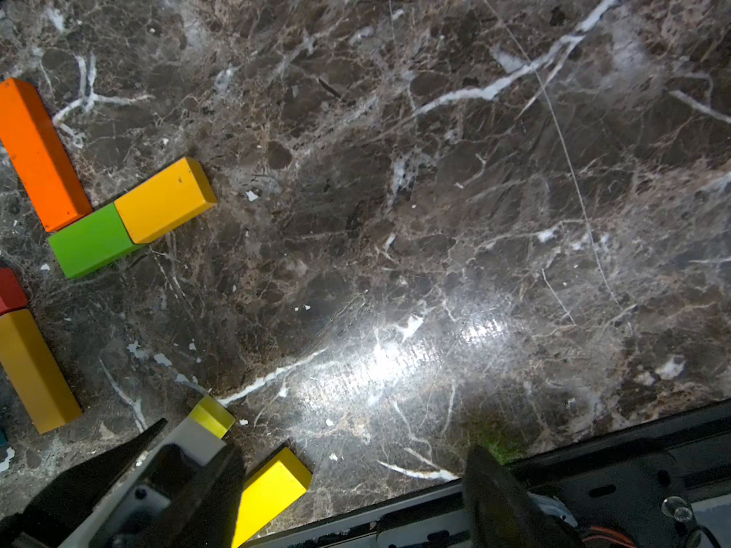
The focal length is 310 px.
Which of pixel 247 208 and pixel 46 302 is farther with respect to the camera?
pixel 46 302

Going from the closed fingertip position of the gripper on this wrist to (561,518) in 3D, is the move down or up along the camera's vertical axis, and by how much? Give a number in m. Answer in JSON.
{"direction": "down", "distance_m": 0.076}

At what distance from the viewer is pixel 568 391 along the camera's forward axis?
0.671ft

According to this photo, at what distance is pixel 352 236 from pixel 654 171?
0.573 ft

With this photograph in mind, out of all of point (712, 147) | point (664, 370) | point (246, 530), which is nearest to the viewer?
point (712, 147)

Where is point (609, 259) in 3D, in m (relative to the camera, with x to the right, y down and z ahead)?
(0.144, -0.008, 0.190)

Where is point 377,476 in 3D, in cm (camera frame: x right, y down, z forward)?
(0.8, 14.0, 22.6)

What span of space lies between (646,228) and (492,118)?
107mm

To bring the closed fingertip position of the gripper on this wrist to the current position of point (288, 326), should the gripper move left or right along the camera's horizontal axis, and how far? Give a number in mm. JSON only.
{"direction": "left", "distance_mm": 51}

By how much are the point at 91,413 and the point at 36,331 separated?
0.075 meters

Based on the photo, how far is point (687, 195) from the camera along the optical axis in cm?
18.2

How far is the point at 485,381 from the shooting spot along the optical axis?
0.683 ft

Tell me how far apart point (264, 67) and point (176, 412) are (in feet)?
0.792

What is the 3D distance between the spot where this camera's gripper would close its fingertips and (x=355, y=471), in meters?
0.159

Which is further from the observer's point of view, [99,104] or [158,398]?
[158,398]

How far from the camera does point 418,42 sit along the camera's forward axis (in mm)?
181

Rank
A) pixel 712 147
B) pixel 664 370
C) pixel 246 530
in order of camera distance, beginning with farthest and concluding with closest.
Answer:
pixel 246 530 > pixel 664 370 > pixel 712 147

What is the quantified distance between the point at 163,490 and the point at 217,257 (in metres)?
0.134

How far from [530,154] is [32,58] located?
0.332 m

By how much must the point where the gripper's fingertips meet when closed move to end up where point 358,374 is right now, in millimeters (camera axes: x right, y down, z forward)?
(-1, 14, 121)

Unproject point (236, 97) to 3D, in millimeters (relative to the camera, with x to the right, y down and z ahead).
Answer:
(-82, -105, 194)

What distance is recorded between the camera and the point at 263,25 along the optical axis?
186mm

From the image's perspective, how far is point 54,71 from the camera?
200 millimetres

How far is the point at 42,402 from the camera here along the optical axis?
8.85 inches

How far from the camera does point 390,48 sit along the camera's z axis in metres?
0.182

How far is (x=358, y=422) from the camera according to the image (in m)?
0.221
